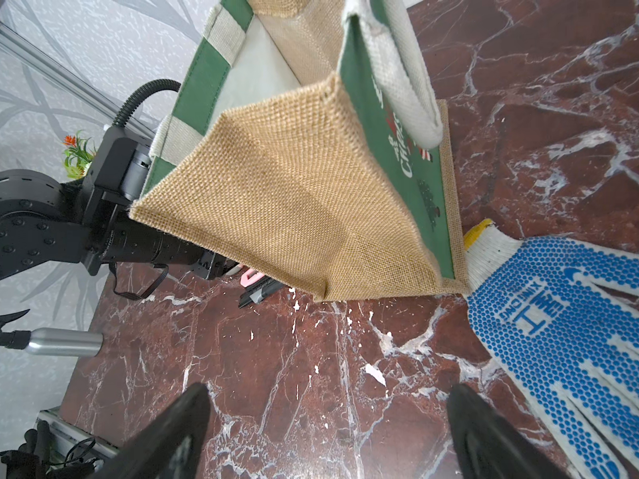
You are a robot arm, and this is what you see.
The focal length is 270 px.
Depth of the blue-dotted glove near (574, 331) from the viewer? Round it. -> 9 inches
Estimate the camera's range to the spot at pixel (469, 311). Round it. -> 10 inches
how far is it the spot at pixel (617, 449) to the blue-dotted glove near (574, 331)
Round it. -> 3 inches
